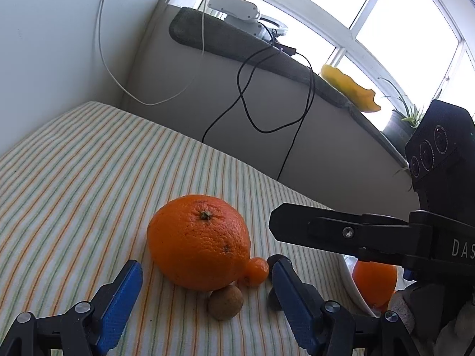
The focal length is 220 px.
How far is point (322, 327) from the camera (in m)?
0.065
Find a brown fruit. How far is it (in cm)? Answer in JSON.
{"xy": [225, 302], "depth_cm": 14.2}
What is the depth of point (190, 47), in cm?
35.9
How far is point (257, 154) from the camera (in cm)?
51.1
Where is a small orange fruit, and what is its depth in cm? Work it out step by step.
Pixel: (256, 271)
Edge pixels: (253, 287), (260, 257)
Span in pixels = √((260 − 253)² + (287 − 257)²) = 31 px
True span ≈ 2.6 cm
Depth = focal length × true span / span in pixels = 220 × 2.6 / 31 = 18.5 cm
